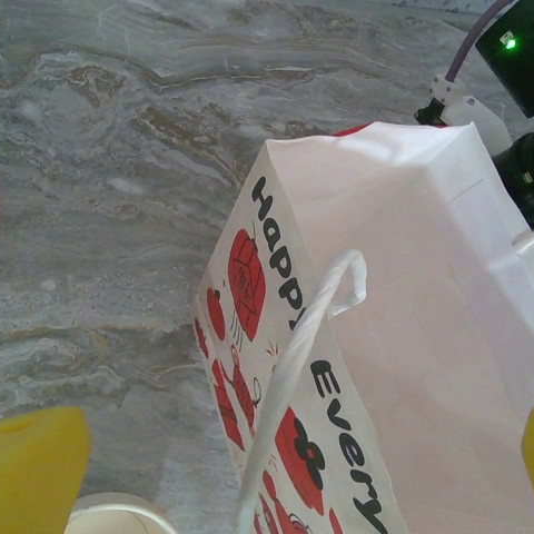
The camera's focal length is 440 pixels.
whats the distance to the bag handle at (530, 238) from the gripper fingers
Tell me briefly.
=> Straight-line range from the fingertips to the bag handle at (530, 238): 15.8 cm.
